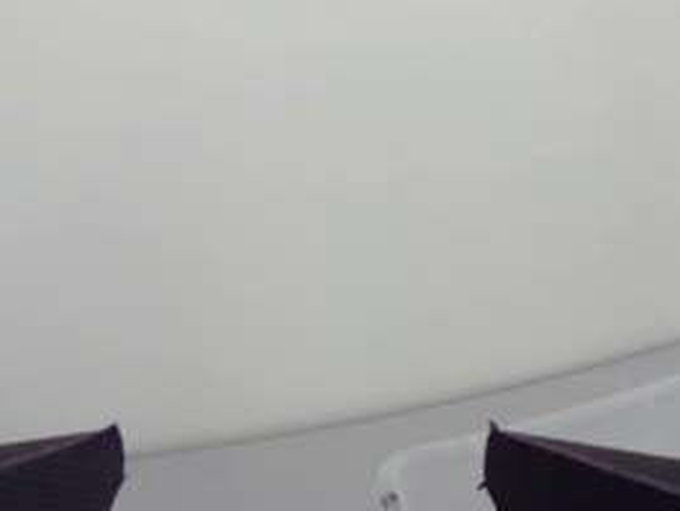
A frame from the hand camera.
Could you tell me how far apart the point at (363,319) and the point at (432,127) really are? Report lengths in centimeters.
They're about 24.8 cm apart.
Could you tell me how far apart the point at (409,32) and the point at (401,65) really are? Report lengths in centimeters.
They're about 4.2 cm apart.
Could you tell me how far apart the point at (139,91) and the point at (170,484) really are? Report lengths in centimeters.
They're about 46.0 cm apart.
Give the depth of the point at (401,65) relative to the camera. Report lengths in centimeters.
65.1 cm from the camera.
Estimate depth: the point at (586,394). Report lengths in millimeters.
714 mm.
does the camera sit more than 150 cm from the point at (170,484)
No.
